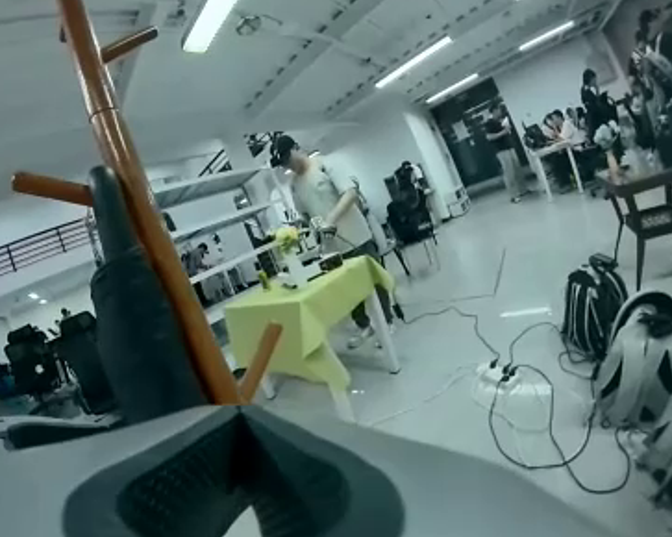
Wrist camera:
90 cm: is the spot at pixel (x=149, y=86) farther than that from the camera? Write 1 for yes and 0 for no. 1
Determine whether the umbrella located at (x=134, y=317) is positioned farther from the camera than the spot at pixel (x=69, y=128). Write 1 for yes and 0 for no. 0
